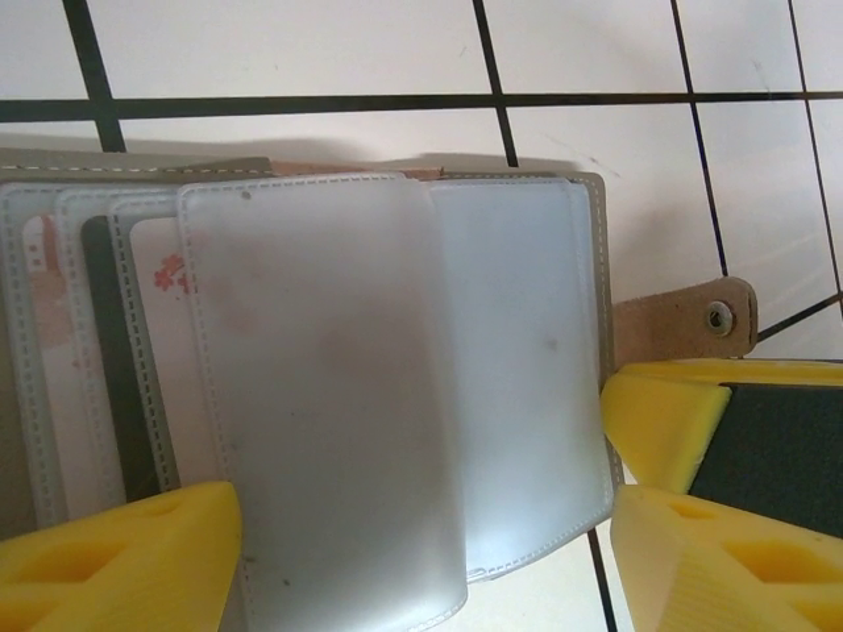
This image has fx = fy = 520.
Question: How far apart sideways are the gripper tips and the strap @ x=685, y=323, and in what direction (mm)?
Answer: About 90 mm right, I think.

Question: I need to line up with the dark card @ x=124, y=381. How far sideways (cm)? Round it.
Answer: About 5 cm left.

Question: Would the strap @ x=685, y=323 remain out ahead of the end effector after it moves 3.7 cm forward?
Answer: yes

